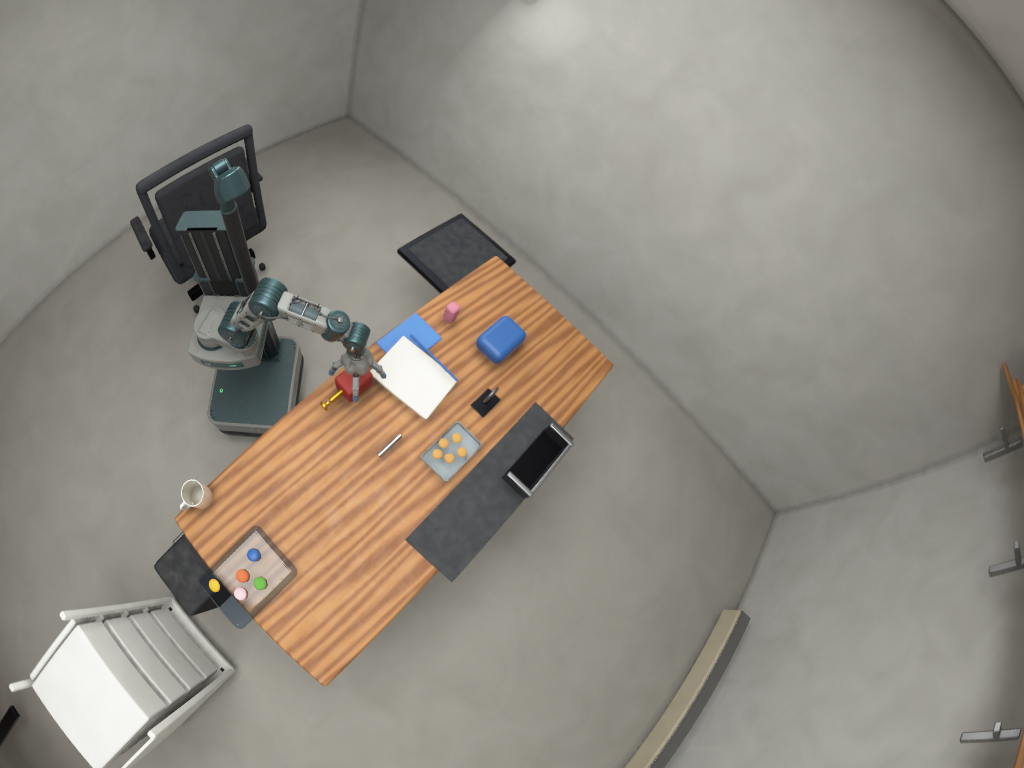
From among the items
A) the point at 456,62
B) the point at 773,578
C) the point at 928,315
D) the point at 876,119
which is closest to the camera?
the point at 876,119

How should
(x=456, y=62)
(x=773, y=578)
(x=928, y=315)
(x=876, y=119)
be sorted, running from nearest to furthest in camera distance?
(x=876, y=119) → (x=928, y=315) → (x=456, y=62) → (x=773, y=578)

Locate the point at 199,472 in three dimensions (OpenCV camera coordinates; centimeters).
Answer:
(-166.7, 47.2, 169.0)

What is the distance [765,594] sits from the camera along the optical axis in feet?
7.421

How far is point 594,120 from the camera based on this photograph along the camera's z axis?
191.9 cm

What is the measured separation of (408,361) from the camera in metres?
1.515

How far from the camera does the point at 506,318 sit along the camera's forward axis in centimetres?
168.1

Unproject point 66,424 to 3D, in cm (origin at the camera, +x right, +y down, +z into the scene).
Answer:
(-272.9, 24.8, 139.9)

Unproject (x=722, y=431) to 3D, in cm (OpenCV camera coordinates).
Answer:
(158.8, 35.8, 277.8)

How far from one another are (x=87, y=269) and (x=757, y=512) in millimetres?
5569

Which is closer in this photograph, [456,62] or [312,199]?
[456,62]

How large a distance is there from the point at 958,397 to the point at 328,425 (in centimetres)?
317.1

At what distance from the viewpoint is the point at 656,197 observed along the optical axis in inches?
79.48

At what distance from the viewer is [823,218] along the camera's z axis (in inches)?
57.17

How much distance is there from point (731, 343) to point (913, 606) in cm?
196.3

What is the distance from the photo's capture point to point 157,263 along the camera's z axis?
77.93 inches

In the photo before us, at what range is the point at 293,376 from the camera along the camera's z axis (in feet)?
6.033

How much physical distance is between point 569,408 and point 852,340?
1.671 meters

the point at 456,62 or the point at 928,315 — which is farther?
the point at 456,62

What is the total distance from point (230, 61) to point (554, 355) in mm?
3011

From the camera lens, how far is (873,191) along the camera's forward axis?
3.885 ft

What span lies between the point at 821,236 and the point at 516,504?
6.292 ft

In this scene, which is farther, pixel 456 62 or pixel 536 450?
pixel 456 62
